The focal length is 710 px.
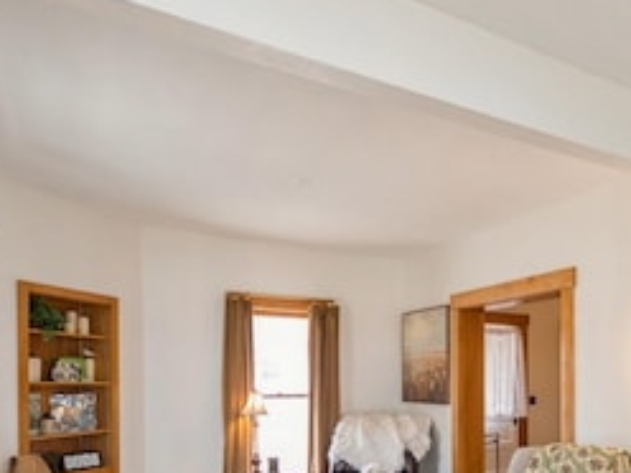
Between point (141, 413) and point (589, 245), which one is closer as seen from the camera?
point (589, 245)

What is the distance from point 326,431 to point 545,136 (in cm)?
461

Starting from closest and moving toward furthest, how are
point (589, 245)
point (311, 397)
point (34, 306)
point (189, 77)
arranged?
point (189, 77) → point (589, 245) → point (34, 306) → point (311, 397)

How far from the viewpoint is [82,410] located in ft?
20.3

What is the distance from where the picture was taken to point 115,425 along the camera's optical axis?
6275 millimetres

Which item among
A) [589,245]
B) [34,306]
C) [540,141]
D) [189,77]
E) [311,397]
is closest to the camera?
[540,141]

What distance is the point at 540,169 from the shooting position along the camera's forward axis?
432cm

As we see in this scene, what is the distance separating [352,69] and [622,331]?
2.79 m

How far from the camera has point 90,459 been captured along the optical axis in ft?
19.9

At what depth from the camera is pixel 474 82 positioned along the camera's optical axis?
108 inches

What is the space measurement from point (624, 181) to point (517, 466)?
6.49 feet

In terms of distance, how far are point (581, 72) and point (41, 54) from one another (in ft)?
7.65

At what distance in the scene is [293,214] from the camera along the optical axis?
590 cm

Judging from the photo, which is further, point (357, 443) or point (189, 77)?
point (357, 443)

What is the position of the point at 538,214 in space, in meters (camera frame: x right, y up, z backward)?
(1.73, 0.17, -5.30)

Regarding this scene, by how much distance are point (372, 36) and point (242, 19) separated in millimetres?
461

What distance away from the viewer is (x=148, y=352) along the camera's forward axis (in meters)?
6.63

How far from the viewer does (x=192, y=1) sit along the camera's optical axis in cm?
226

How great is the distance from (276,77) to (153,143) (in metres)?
1.32

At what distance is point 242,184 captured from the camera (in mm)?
5135

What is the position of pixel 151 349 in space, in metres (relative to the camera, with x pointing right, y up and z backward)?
(-1.32, -1.00, -6.64)

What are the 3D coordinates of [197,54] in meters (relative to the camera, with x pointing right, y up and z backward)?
(-0.45, 0.76, -3.28)

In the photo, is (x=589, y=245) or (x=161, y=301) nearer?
(x=589, y=245)
